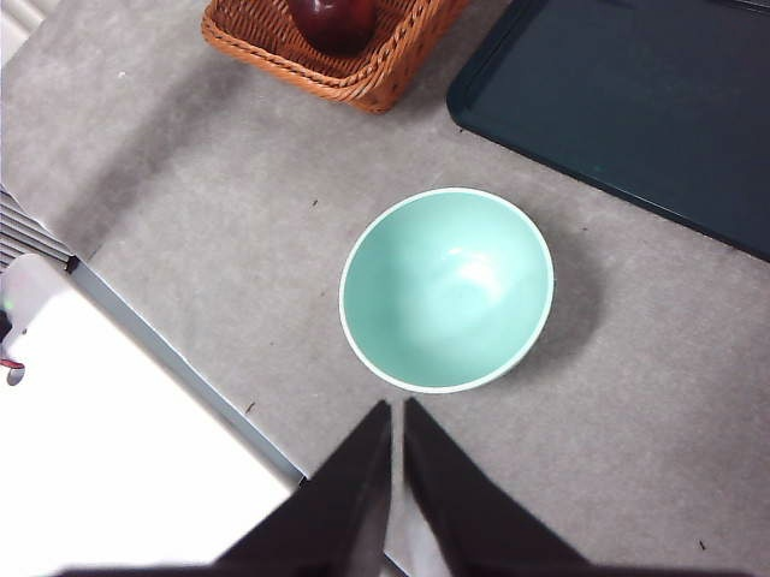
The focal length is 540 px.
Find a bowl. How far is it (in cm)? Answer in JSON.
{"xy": [448, 281], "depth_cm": 35.1}
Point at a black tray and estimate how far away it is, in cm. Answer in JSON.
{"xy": [640, 96], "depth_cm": 35.4}
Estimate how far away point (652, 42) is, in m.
0.365
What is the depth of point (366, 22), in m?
0.422
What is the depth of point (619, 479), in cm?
28.4
